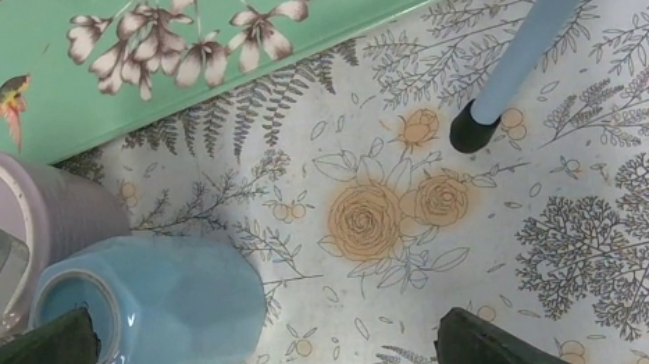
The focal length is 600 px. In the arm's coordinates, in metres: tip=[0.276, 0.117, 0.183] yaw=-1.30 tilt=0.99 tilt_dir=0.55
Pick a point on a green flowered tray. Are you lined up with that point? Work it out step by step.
Green flowered tray: at (96, 15)
Spot straight below the gripper: (405, 299)
Offset right in the picture: about -0.193 m
Offset up in the picture: about 0.183 m
Picture right, in the arm's axes = (cos(yaw), sin(yaw)) = (cos(-1.30), sin(-1.30)) = (0.267, -0.964)
Picture up, in the arm's axes = (-sin(yaw), cos(yaw)) = (0.964, 0.267)
Move = offset right * picture right + offset up * picture up = -0.193 * (0.267, -0.964) + 0.183 * (0.964, 0.267) = (0.125, 0.235) m
Target = tip + move = (0.276, 0.117) + (0.125, 0.235) = (0.401, 0.352) m
Length of the move = sqrt(0.125^2 + 0.235^2) = 0.266 m
Lined up (within 0.02 m)? 0.266 >= 0.02, so no
